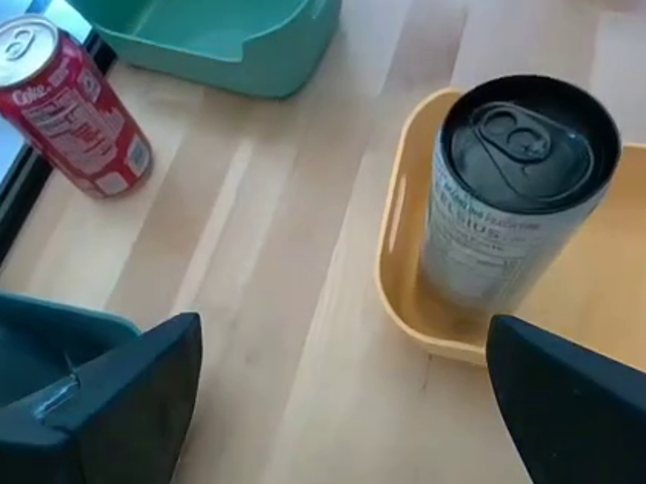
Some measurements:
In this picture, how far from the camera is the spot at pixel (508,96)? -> Roughly 180 mm.
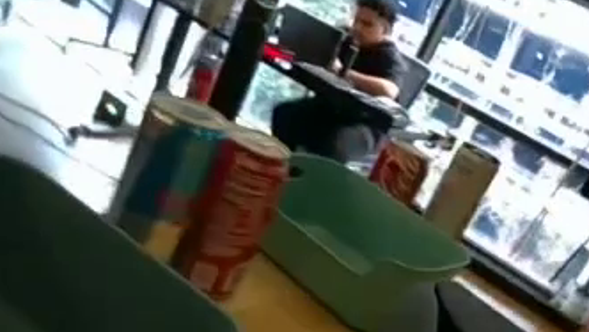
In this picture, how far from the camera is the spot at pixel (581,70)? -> Roughly 3287 mm.
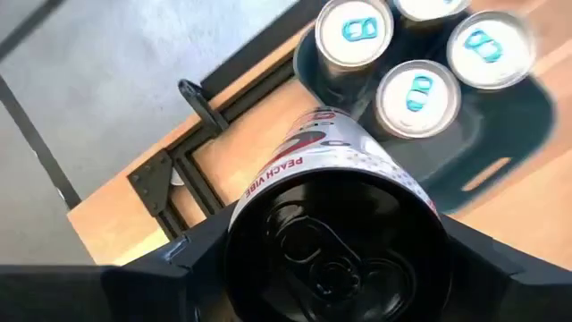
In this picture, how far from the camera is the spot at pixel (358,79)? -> Roughly 221 mm.
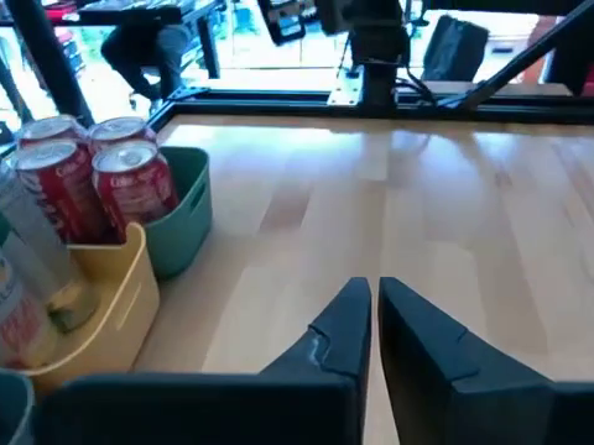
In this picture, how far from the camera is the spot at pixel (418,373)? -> Roughly 66 mm.
